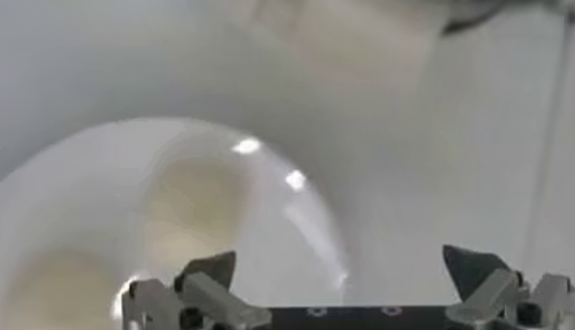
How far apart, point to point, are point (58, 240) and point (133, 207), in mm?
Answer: Looks like 59 mm.
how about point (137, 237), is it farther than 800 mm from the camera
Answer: no
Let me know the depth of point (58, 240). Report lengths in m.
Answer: It's 0.403 m away.
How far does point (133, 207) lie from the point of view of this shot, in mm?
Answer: Approximately 420 mm.
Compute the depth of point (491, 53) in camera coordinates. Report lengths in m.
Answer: That's 0.540 m.
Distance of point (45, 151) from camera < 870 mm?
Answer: yes
